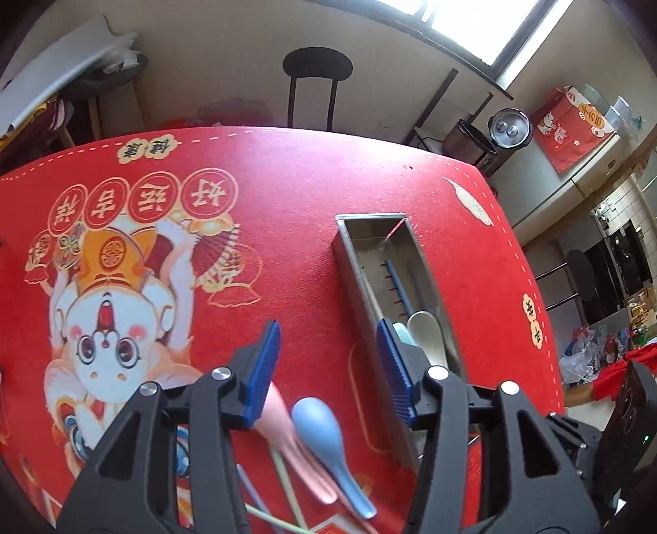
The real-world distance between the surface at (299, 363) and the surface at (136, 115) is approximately 115.1 centimeters.
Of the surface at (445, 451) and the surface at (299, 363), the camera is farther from the surface at (299, 363).
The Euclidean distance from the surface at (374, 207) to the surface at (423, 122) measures 122.0 centimeters.
